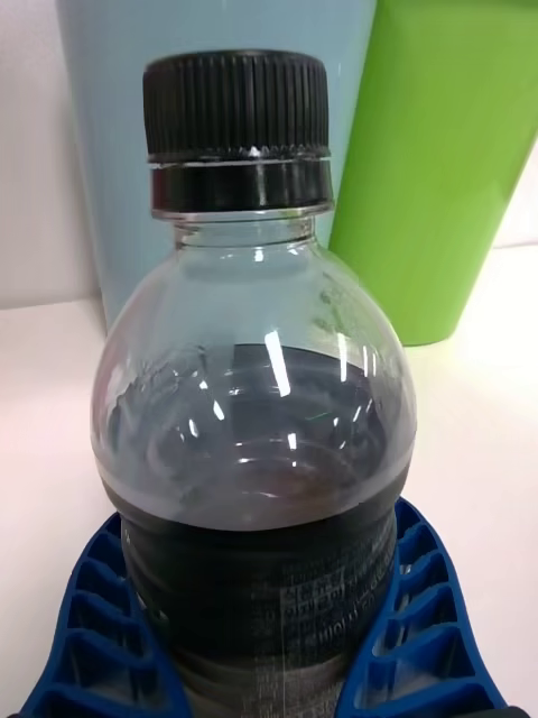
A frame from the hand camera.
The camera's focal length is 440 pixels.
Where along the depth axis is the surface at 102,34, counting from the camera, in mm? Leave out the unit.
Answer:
177
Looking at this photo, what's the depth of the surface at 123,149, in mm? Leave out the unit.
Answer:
201
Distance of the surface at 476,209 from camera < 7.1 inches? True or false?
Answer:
false
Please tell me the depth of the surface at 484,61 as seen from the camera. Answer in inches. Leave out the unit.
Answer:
9.2
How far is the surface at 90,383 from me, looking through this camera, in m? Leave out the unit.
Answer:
0.285
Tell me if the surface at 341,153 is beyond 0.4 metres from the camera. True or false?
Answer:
false
